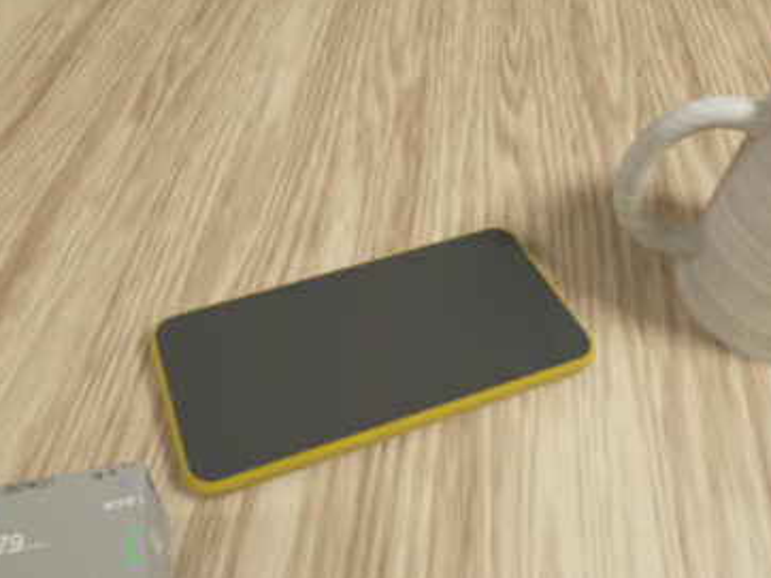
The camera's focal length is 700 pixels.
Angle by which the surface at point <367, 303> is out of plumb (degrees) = 90
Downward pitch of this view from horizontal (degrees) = 50
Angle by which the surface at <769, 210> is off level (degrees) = 90
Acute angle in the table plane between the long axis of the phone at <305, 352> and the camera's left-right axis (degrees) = 23
